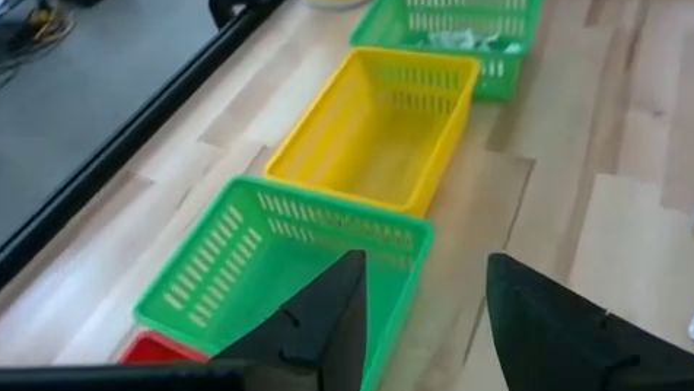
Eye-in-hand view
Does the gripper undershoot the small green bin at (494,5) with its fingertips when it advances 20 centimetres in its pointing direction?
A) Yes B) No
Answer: A)
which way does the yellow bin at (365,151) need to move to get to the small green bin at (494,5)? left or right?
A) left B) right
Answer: B)
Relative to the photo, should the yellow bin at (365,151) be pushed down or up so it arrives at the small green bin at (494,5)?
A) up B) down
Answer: A)
